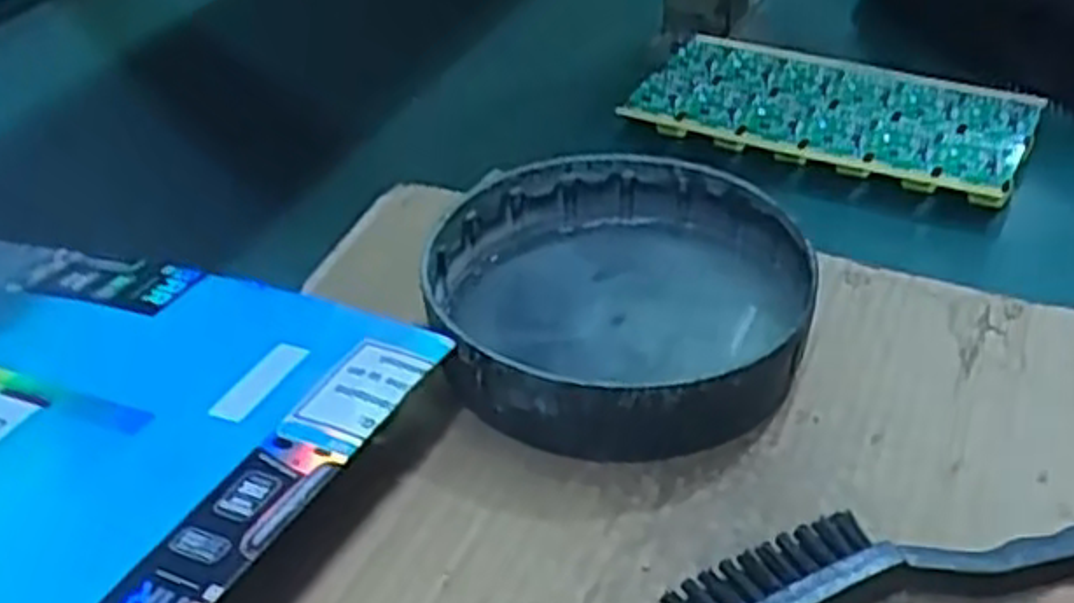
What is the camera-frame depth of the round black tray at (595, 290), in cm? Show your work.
Edge pixels: (420, 293), (818, 293)
True span across the view: about 14.0 cm
Apparent span = 818 - 420 = 398 px
Focal length: about 1100 px
Distance = focal length * true span / apparent span = 1100 * 14.0 / 398 = 38.7 cm
